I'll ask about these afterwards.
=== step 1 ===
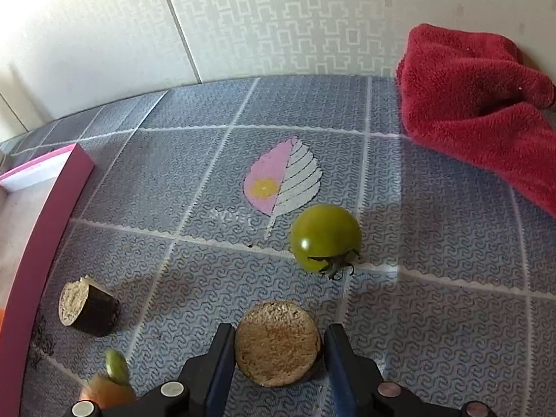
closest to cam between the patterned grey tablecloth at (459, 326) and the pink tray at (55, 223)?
patterned grey tablecloth

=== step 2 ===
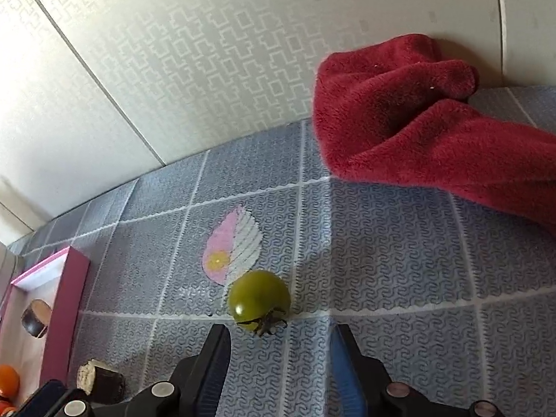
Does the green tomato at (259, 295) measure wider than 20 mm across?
Yes.

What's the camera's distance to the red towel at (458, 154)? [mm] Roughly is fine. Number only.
136

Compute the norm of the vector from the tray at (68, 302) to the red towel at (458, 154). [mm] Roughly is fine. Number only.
335

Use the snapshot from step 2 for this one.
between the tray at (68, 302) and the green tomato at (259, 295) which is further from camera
tray

